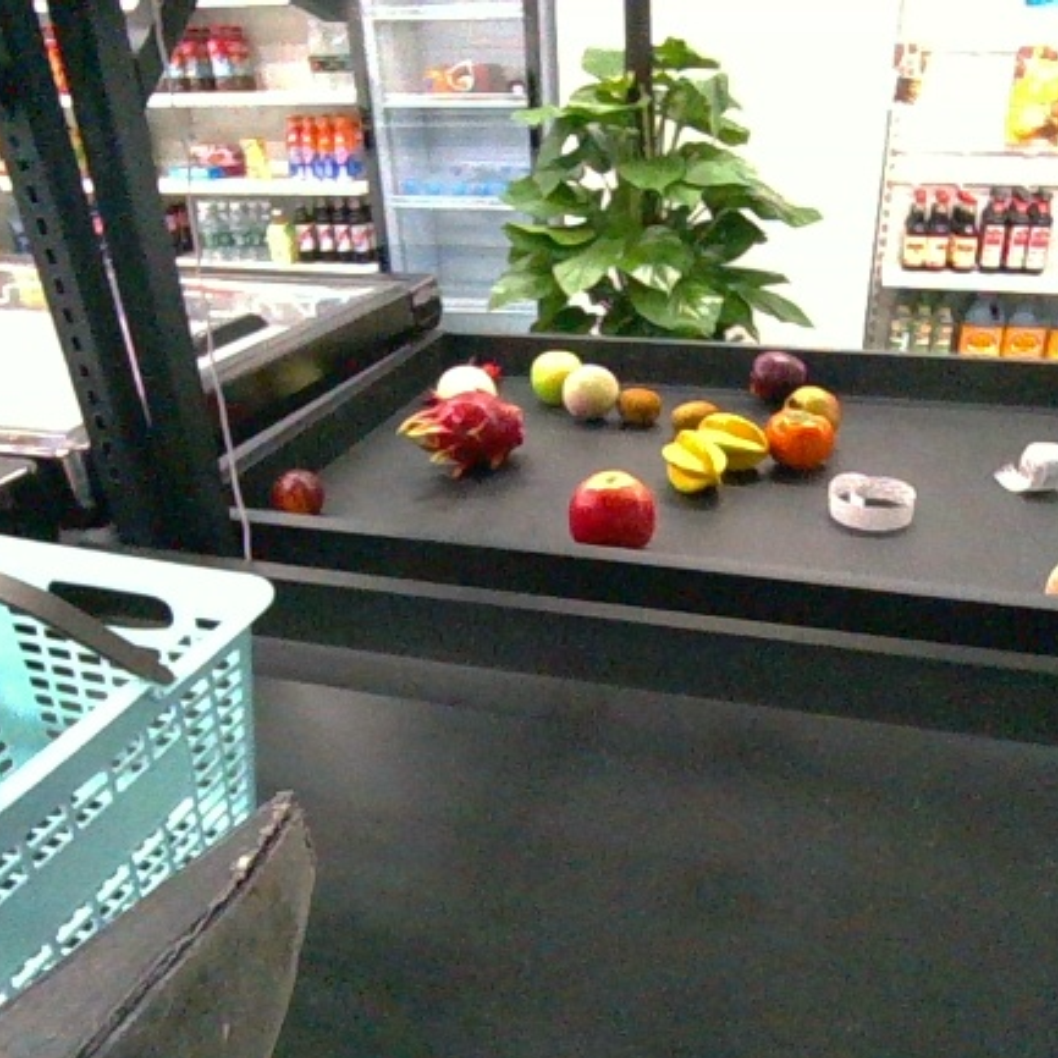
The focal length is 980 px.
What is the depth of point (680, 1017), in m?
0.56
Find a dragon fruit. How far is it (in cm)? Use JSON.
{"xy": [470, 428], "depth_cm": 126.2}
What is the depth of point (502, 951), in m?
0.60
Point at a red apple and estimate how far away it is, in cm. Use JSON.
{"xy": [612, 502], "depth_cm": 107.3}
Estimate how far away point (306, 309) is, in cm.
149.6
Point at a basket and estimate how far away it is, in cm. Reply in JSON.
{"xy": [111, 775], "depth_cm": 49.1}
